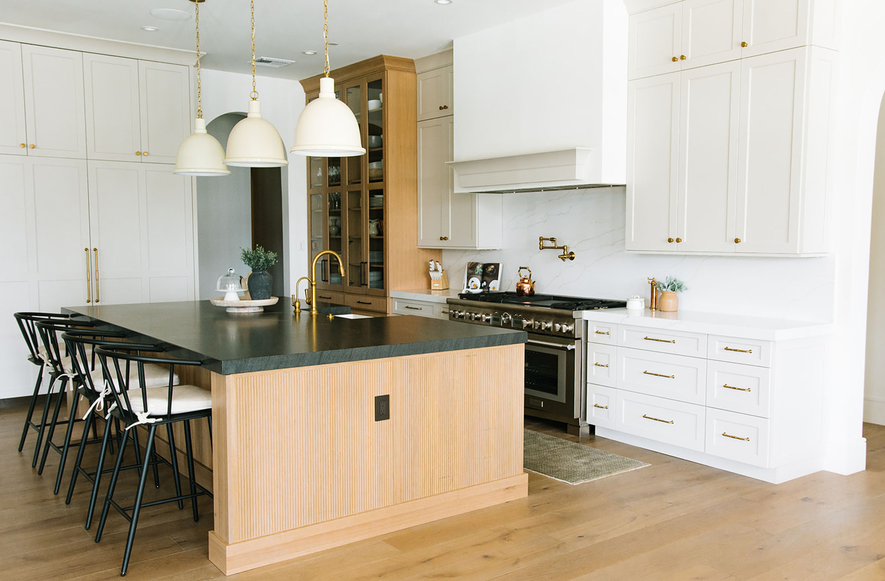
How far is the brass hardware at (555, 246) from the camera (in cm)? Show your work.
Edges: (538, 239), (575, 257)
Real size ≈ 30.3 cm
Size in pixels = √((575 - 538)² + (257 - 239)²) = 41 px
Focal length ≈ 730 px
Distance = focal length × real size / size in pixels = 730 × 30.3 / 41 = 539.5 cm
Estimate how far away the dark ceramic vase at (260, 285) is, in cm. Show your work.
Edges: (260, 270), (260, 299)
Real size ≈ 18.0 cm
Size in pixels = 299 - 270 = 29 px
Distance = focal length × real size / size in pixels = 730 × 18.0 / 29 = 453.1 cm
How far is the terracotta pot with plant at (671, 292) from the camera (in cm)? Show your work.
Edges: (670, 276), (670, 311)
Real size ≈ 22.6 cm
Size in pixels = 311 - 276 = 35 px
Distance = focal length × real size / size in pixels = 730 × 22.6 / 35 = 471.4 cm
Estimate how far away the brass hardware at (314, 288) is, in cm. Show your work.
Edges: (317, 253), (317, 314)
Real size ≈ 35.0 cm
Size in pixels = 314 - 253 = 61 px
Distance = focal length × real size / size in pixels = 730 × 35.0 / 61 = 418.9 cm
